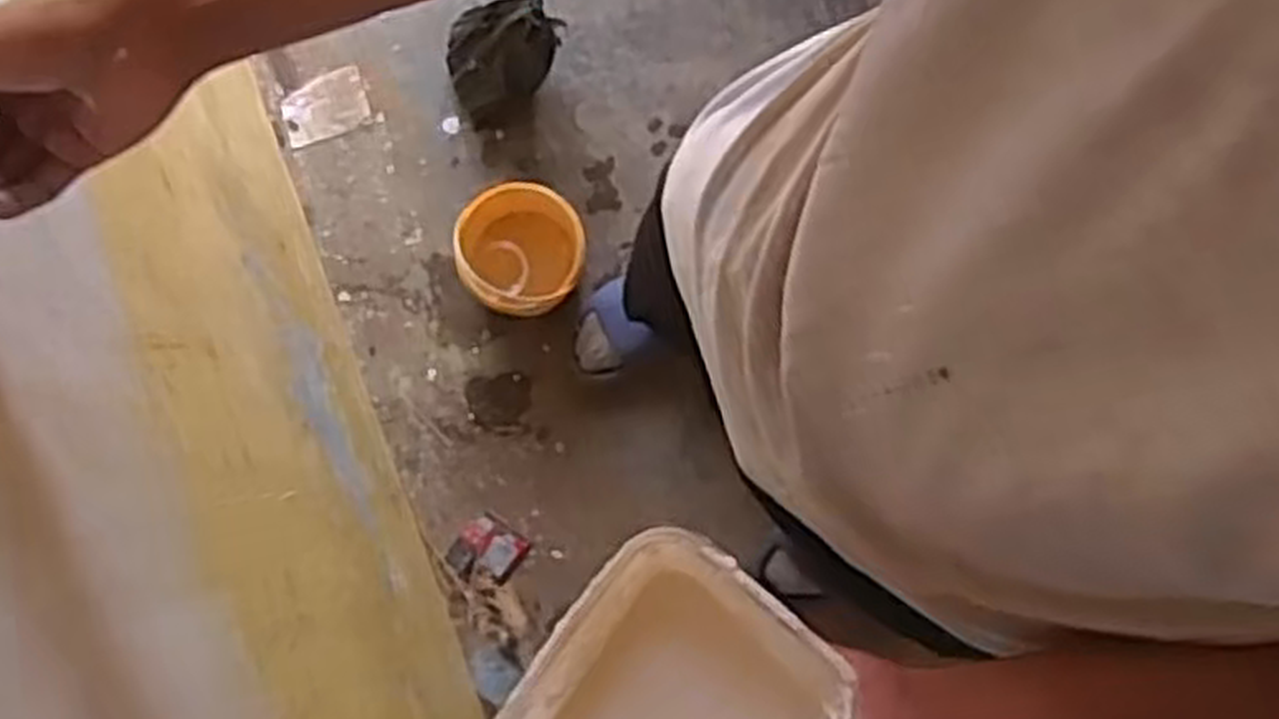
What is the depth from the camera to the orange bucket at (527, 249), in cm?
145.2
